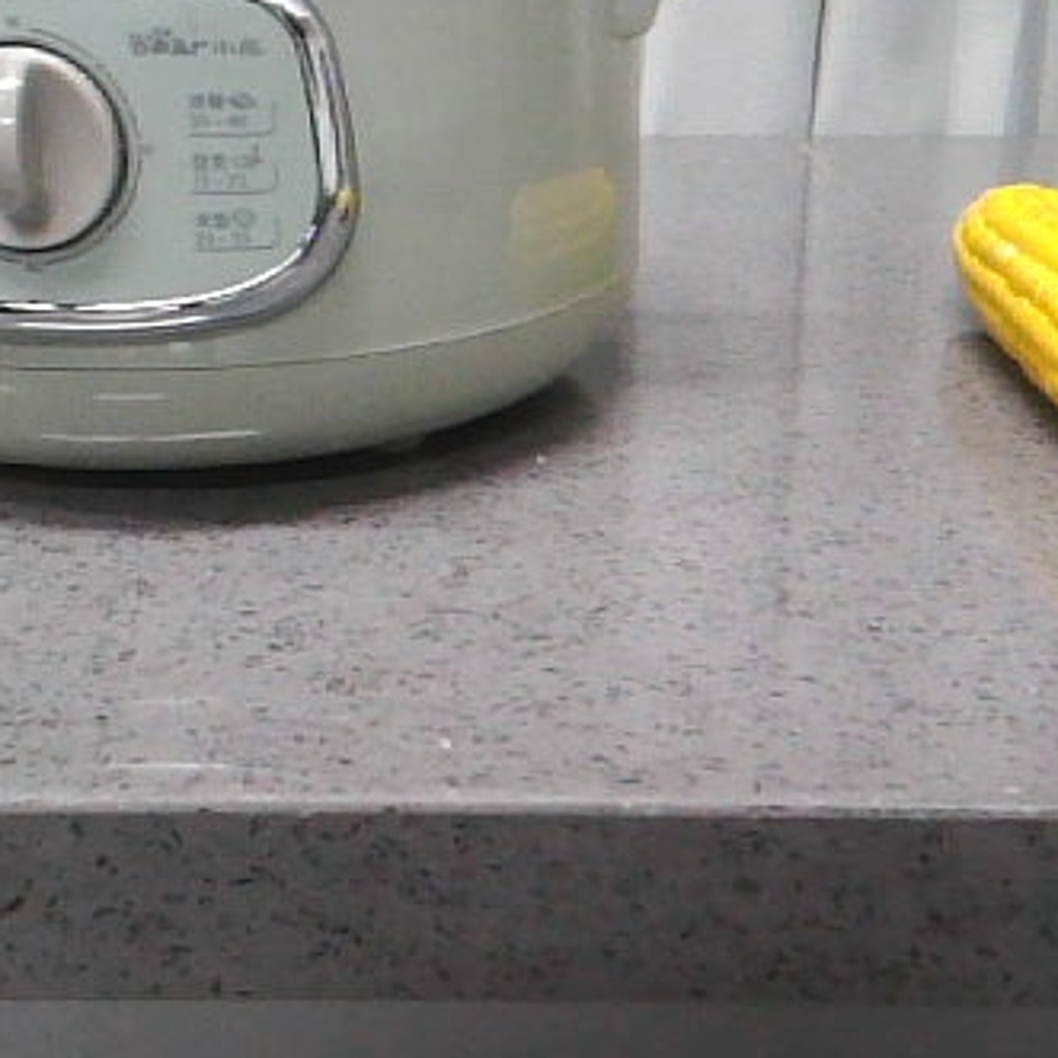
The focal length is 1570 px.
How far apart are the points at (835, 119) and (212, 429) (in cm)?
58.8
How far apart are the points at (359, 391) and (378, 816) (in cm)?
12.3
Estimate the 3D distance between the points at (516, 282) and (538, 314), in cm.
1.2
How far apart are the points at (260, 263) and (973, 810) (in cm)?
17.3
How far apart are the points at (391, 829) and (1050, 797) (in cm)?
10.6
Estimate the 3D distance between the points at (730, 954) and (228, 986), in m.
0.084
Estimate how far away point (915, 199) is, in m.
0.855
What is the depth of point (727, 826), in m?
0.252
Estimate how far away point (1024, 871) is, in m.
0.255
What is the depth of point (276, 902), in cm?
25.9
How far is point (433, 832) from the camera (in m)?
0.254
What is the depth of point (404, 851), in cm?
25.5
